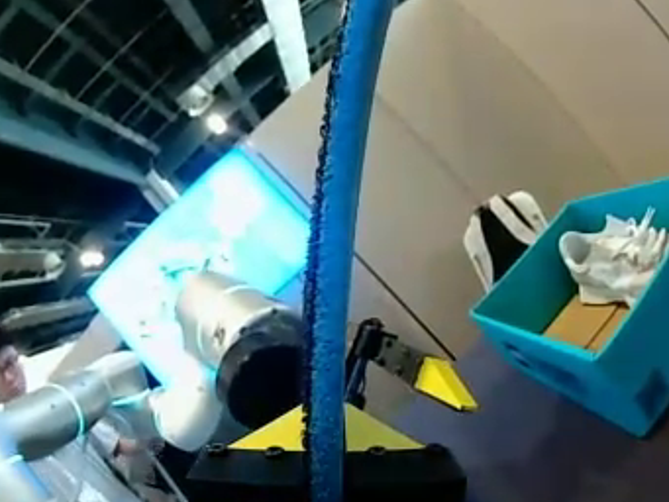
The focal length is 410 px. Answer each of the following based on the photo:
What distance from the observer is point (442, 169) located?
203.1 cm

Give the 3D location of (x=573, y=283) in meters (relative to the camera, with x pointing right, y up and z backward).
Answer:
(0.452, -0.060, -0.686)

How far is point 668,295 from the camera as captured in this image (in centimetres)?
32.5

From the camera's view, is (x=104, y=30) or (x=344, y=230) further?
(x=104, y=30)

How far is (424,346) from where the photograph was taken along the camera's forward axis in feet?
6.794

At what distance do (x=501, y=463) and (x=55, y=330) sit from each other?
282.27 inches

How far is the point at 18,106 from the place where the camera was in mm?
3542

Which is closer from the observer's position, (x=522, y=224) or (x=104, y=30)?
(x=522, y=224)

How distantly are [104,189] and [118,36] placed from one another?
249.7 cm

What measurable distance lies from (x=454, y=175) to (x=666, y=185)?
5.385 ft

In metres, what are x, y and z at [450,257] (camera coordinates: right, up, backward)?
(0.589, -0.034, -2.051)

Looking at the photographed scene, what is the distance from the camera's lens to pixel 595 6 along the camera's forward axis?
148.6cm

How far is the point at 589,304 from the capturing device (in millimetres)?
620

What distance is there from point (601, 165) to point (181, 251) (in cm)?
232.0

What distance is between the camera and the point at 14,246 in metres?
4.340

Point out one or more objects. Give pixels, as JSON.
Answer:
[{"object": "insole", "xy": [350, 224]}]

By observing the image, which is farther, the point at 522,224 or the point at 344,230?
the point at 522,224

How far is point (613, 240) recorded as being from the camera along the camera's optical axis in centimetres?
51.7
